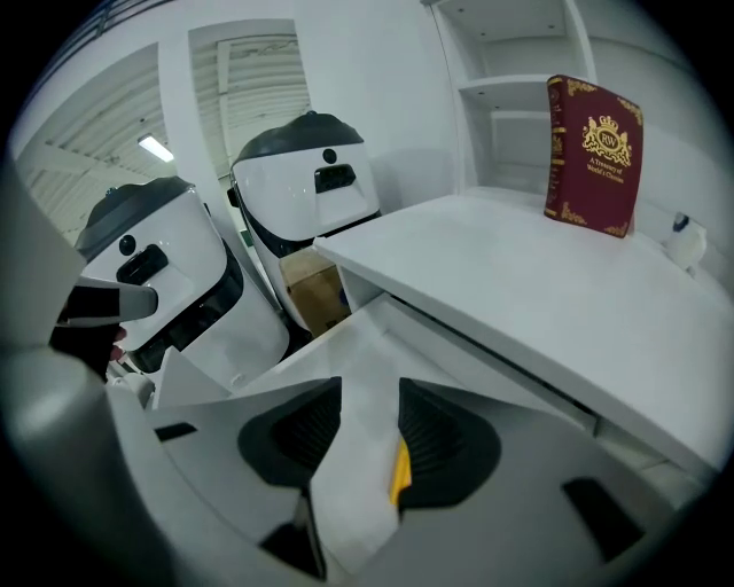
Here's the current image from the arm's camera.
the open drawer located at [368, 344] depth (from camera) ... 12.5 inches.
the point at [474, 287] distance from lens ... 4.1 inches.
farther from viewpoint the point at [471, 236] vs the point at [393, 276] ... The point at [471, 236].
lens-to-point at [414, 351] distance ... 11.6 inches.
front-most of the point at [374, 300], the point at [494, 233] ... The point at [494, 233].
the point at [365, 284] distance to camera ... 11.4 inches.
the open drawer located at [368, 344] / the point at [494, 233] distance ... 10.5 inches.
